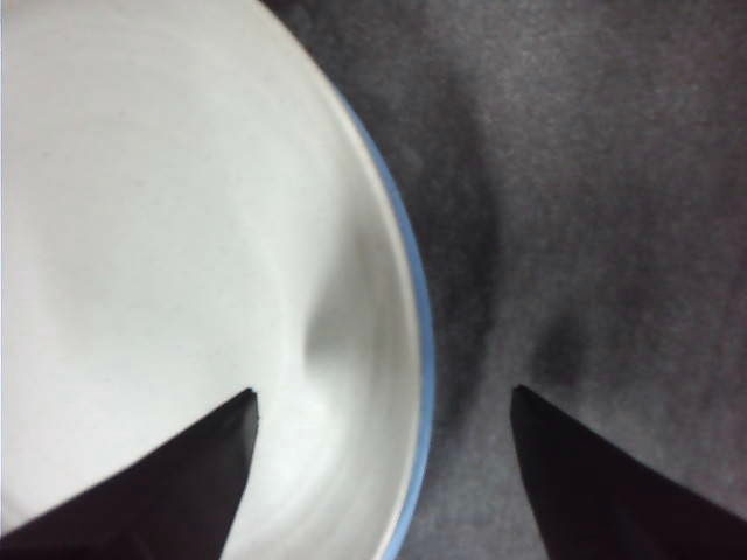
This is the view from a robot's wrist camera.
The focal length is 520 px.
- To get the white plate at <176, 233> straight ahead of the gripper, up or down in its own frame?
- up
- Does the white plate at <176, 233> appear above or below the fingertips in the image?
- above
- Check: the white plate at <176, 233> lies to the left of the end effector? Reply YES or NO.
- YES
